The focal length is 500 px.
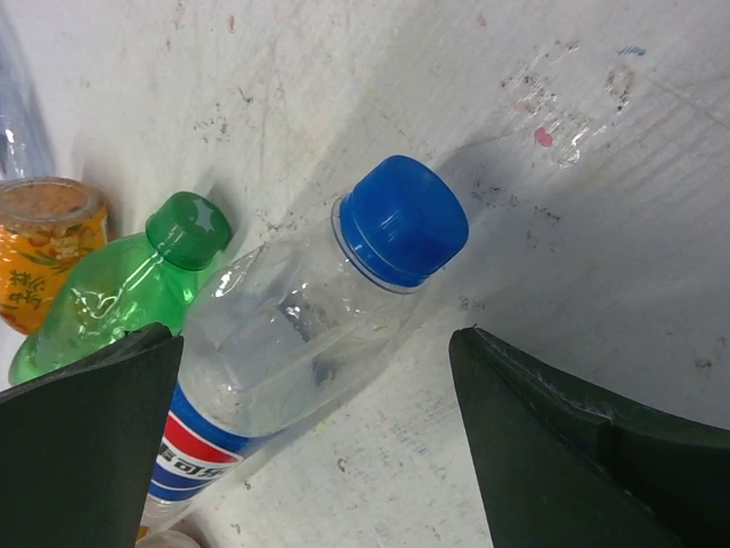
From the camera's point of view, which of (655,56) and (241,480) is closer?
(655,56)

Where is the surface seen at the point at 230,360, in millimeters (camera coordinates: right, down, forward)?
(-41, 26, 149)

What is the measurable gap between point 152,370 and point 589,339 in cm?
11.5

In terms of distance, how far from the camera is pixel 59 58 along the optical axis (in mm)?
282

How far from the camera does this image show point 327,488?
0.707ft

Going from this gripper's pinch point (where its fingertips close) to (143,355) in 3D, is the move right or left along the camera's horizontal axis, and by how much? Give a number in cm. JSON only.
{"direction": "left", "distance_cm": 3.8}

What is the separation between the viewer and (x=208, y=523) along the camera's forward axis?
0.958 ft

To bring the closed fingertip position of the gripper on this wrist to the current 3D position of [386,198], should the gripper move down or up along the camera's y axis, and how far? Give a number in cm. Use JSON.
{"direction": "up", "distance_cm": 3.6}

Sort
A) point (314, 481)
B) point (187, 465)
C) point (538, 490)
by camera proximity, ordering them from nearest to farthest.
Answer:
point (538, 490) < point (187, 465) < point (314, 481)

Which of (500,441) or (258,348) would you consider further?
(258,348)

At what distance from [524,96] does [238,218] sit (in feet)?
0.418

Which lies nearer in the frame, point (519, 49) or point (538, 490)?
point (538, 490)

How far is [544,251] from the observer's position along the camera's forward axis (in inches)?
5.44

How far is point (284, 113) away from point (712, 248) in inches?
5.44

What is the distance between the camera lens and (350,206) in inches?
4.80

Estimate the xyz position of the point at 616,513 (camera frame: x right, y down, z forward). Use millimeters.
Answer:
(34, 33, 71)

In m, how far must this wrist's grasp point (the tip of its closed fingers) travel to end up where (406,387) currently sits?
0.047

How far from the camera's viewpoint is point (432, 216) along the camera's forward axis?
11.8 cm

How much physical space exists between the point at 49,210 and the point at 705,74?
27.8cm

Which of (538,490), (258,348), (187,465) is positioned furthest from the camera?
(187,465)

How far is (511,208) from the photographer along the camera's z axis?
14.1cm

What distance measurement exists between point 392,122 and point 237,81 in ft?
0.250

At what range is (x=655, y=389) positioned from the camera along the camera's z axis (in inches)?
5.09

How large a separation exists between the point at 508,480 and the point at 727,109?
91 millimetres

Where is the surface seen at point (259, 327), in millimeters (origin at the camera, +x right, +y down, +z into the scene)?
(-32, 16, 146)

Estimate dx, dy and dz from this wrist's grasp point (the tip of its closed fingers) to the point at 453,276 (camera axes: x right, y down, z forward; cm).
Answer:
(4.3, -1.7, 0.8)

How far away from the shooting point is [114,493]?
0.331ft
